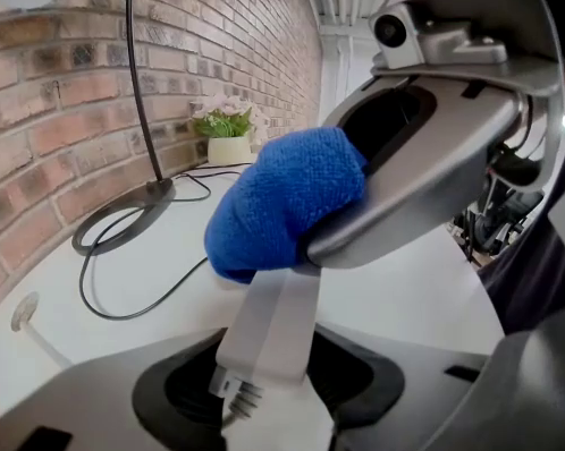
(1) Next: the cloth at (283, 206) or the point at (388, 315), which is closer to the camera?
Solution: The cloth at (283, 206).
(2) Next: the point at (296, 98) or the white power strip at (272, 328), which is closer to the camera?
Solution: The white power strip at (272, 328).
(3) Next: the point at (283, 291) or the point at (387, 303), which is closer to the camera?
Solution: The point at (283, 291).
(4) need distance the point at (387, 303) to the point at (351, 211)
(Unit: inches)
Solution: 4.4 in.
